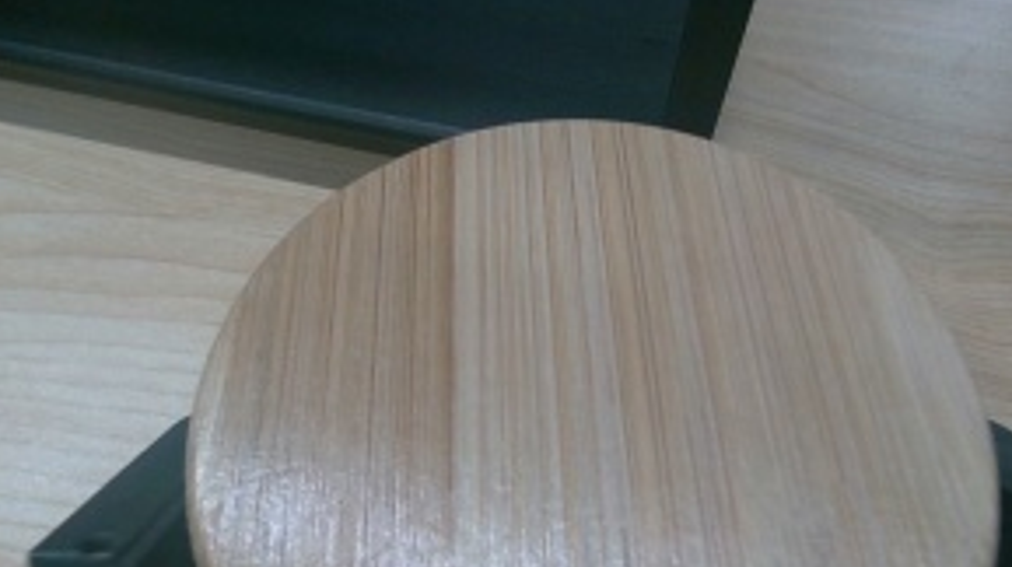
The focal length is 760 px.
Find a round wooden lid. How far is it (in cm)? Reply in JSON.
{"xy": [590, 474], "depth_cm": 5.3}
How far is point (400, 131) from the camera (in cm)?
17.8
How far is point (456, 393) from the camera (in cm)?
5.6
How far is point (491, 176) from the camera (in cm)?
6.7
